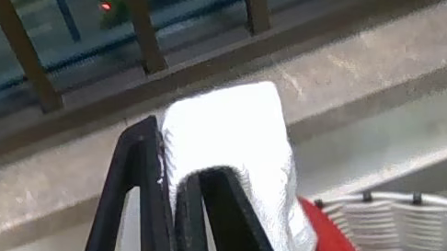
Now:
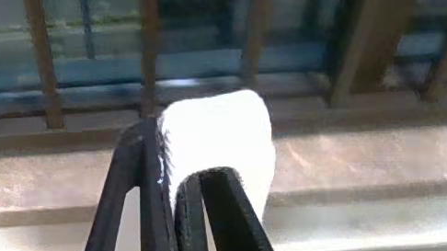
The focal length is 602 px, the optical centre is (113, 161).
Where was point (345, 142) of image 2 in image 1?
[391, 31]
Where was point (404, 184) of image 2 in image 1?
out of view
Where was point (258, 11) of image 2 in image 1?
out of view
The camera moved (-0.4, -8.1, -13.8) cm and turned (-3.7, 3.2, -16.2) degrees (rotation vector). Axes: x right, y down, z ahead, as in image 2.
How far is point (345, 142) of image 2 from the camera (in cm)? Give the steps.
Match in image 1: (391, 31)
Lens distortion: small
Corrected for the turn = (391, 31) rotated by (3.7, -3.2, 16.2) degrees = (385, 72)
Disparity in y = 72 - 142 = -70 px
Pixels from centre = 72 - 161 = -89 px
Depth = (focal length × move down - pixels from centre × move ahead) / disparity = (602 × (-8.1) - (-89) × (-13.8)) / (-70) = (-4876.2 - 1228.2) / (-70) = -6104.4 / (-70) = 87.2 cm
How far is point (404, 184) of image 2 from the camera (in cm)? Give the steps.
Match in image 1: out of view, so can't triangulate
Depth by eye ≈ 82.2 cm
